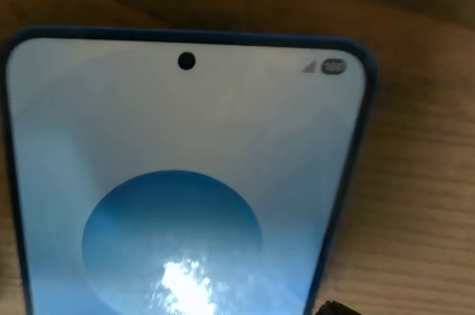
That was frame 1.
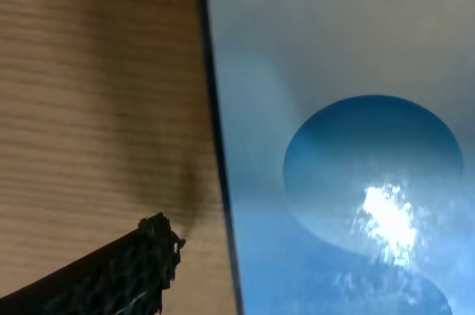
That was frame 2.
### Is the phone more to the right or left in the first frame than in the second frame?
Left.

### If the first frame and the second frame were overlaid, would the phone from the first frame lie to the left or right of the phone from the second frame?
Left.

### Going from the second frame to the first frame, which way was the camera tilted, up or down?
Up.

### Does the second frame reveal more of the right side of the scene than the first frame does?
No.

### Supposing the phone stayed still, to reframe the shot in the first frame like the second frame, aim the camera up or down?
Down.

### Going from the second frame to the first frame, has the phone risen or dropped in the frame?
Dropped.

